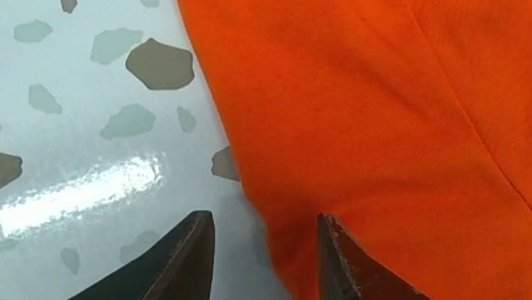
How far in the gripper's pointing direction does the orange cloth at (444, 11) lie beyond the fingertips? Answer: 5.2 centimeters.
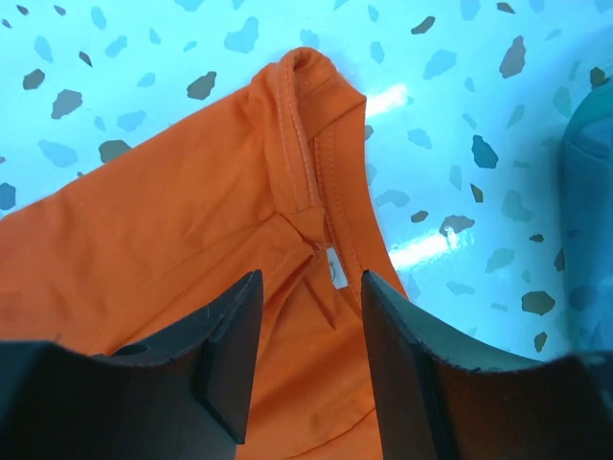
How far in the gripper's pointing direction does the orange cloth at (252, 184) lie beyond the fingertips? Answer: 7.1 centimeters.
